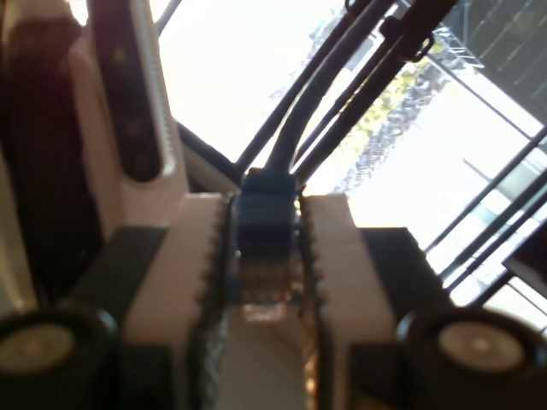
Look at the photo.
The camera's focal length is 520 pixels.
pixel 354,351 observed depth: 0.07m.
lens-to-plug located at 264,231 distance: 0.11m.
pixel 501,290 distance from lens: 3.85m.
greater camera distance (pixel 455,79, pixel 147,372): Pixel 455,79.
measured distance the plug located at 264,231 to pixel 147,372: 0.05m.
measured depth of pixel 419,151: 3.39m.
